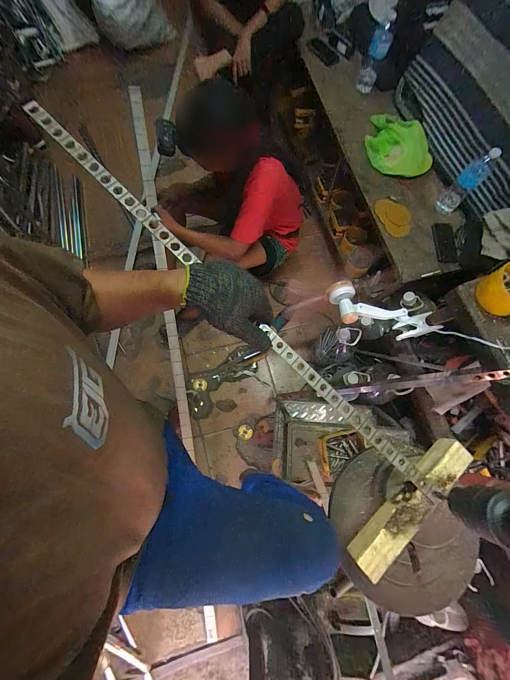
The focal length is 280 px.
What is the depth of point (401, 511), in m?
0.399
